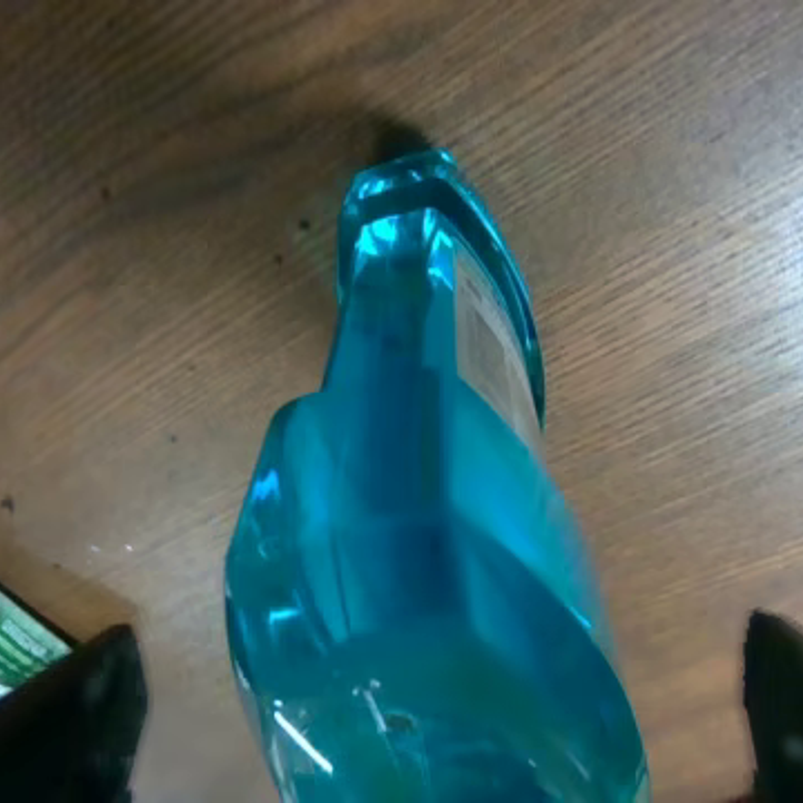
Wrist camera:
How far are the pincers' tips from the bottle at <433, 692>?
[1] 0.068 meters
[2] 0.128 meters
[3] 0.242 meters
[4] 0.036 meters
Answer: 4
